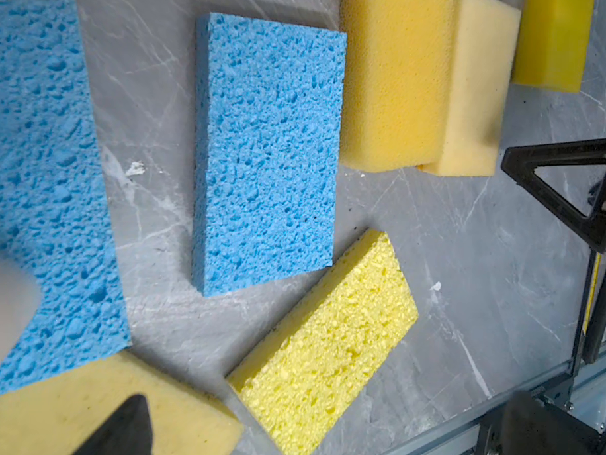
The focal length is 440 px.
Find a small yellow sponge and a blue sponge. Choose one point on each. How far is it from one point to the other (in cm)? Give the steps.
Small yellow sponge: pixel (312, 364), depth ≈ 25.7 cm
Blue sponge: pixel (268, 69), depth ≈ 20.7 cm
Offset in the image plane ≈ 15.0 cm
Depth offset = 25.7 − 20.7 = 5.0 cm
Total distance = √(offset in the image plane² + depth offset²) = √(15.0² + 5.0²) = 15.8 cm
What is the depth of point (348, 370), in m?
0.28
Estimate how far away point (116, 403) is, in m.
0.18
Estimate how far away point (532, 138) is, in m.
0.41
